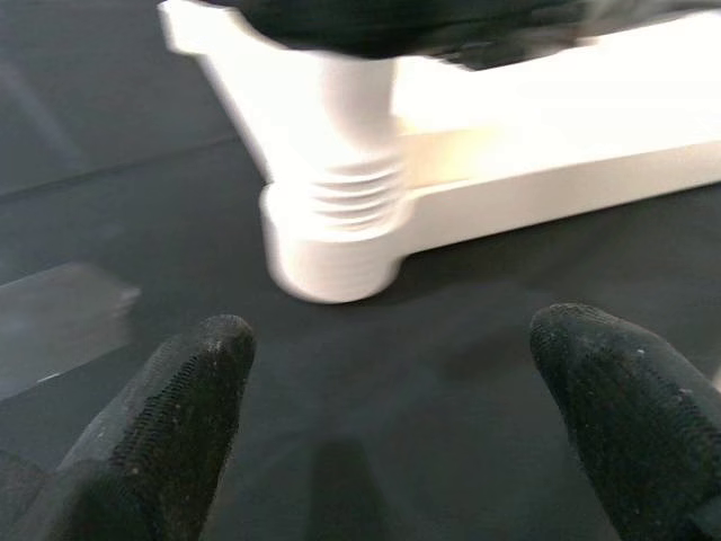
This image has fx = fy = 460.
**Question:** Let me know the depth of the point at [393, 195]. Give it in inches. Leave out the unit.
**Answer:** 7

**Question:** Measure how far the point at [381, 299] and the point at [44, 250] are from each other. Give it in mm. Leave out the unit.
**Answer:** 140

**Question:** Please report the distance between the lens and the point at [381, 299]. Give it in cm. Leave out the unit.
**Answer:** 19

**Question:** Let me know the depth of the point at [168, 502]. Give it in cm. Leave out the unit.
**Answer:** 6

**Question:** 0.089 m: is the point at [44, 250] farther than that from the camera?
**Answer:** yes

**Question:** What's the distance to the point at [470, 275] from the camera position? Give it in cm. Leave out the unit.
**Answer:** 21

